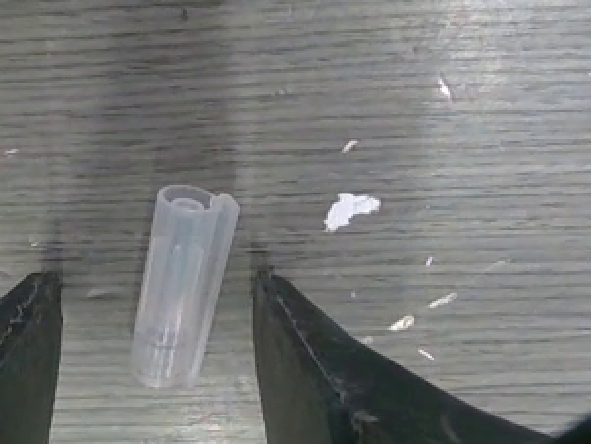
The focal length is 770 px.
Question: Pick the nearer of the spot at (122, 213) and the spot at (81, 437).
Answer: spot at (122, 213)

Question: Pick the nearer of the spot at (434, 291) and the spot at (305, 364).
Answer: spot at (305, 364)

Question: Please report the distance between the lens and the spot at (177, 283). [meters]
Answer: 0.150

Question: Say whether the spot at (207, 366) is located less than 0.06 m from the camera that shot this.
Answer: Nope.

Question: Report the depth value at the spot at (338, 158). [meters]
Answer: 0.142

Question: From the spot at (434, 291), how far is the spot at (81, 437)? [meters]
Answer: 0.081

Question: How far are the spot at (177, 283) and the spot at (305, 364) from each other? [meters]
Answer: 0.057

